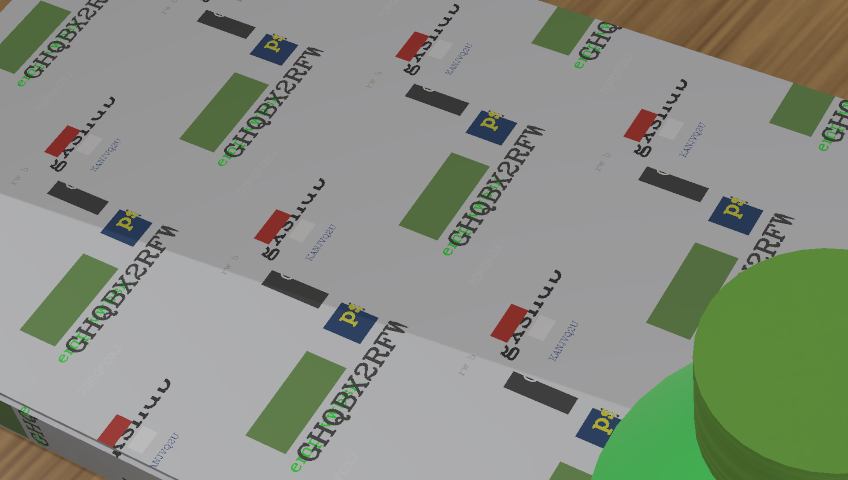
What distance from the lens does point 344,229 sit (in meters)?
0.367

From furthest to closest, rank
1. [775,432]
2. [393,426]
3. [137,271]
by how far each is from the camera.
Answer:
[137,271], [393,426], [775,432]

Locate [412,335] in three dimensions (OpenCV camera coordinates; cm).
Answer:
(-0.2, 1.8, 34.8)

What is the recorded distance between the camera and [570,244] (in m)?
0.357

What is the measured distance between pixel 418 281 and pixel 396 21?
2.81 inches

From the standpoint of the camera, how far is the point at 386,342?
34.8 cm

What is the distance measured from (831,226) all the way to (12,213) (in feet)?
0.541

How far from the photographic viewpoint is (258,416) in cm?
34.1

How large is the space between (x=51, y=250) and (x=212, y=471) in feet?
0.217

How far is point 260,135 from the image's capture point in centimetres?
38.5

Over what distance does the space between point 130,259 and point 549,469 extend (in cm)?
9.8

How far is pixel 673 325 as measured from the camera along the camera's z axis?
1.123 ft

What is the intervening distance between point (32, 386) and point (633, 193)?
0.122 metres

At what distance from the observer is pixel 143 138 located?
38.9 cm

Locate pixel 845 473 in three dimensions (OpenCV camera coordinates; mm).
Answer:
(44, 25, 194)

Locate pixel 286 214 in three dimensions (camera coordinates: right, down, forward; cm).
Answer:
(-2.8, -0.5, 37.1)

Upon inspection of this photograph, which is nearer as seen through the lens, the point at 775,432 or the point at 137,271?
the point at 775,432

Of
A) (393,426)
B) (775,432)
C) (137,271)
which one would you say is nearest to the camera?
(775,432)

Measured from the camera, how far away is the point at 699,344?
20.6cm

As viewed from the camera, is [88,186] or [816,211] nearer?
[816,211]

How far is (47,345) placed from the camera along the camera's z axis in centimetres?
35.8

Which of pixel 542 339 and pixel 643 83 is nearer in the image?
pixel 542 339
